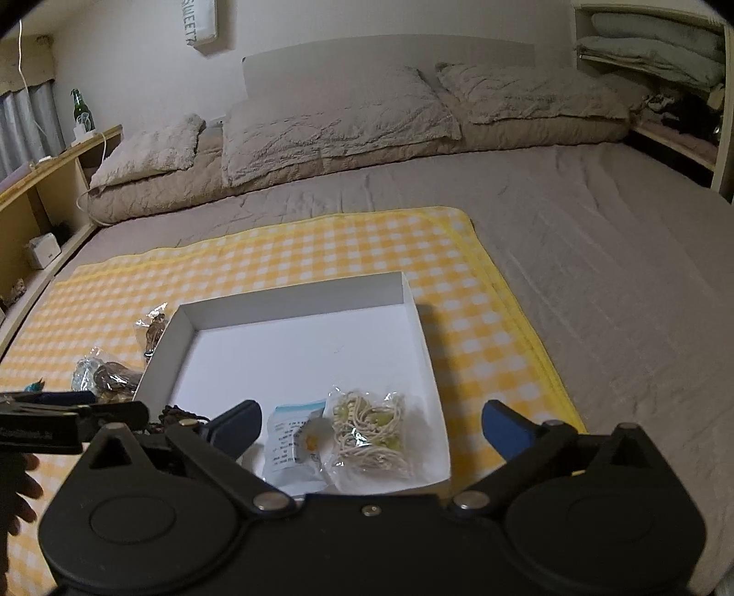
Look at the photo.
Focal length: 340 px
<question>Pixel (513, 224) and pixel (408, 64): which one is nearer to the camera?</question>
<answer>Pixel (513, 224)</answer>
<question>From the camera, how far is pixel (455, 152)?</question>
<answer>About 90.8 cm</answer>
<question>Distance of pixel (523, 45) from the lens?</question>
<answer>About 98.1 cm</answer>
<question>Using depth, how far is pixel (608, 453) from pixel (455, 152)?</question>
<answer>About 100.8 cm</answer>
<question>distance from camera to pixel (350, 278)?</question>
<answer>About 42.6 cm</answer>
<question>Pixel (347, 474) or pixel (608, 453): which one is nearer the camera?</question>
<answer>Pixel (608, 453)</answer>
